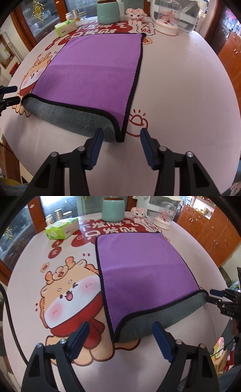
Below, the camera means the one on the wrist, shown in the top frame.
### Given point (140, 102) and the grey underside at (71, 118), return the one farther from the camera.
Point (140, 102)

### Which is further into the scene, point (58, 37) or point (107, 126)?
Point (58, 37)

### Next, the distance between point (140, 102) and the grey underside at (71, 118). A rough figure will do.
12 centimetres

